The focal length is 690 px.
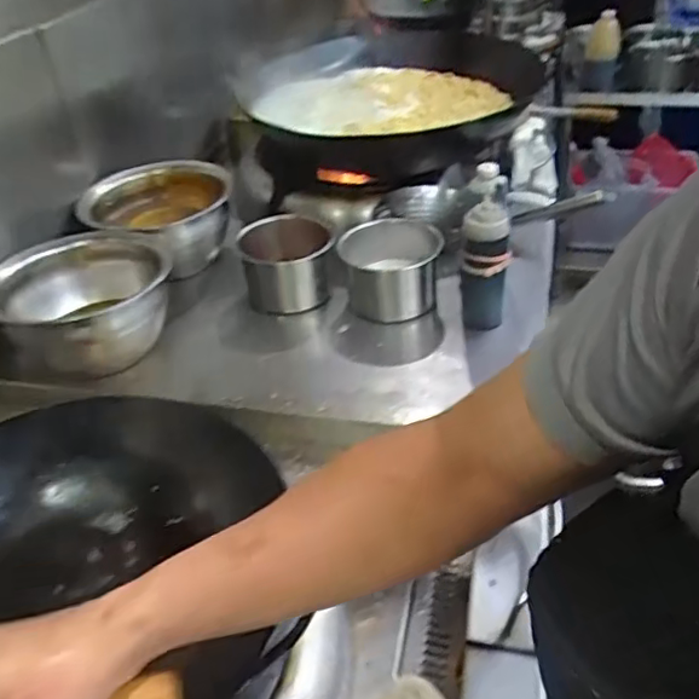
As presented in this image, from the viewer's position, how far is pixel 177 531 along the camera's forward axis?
0.791 metres

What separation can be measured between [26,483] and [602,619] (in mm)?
660

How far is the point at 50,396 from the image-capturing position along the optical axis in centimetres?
110.5

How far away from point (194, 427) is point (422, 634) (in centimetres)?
36.8

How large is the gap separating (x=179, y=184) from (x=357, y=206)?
0.374 meters

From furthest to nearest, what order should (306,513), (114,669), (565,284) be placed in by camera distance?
(565,284) > (306,513) > (114,669)

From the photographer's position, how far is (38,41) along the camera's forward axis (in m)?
1.317

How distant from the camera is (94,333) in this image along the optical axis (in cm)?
102.2

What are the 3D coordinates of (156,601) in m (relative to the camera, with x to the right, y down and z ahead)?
(-0.105, 0.137, 0.372)

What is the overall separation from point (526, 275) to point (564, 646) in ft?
3.110

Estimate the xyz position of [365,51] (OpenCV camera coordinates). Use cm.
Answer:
(4.3, -78.2, 180.1)

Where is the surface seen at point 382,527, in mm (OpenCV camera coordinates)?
(20, 106, 408)

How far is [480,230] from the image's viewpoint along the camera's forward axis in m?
1.026

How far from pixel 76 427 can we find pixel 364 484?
1.660ft

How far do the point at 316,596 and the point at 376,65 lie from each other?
1.694 metres

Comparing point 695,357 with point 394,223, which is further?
point 394,223

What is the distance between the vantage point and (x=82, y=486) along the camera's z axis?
2.541ft

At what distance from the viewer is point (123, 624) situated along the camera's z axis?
0.366 metres

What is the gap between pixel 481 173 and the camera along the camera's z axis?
111.0 centimetres

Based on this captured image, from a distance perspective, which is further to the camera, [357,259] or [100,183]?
[100,183]

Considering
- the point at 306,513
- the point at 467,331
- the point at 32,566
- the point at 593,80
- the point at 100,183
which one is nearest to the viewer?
the point at 306,513

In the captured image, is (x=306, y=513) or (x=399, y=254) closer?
(x=306, y=513)

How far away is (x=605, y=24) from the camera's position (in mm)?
1968
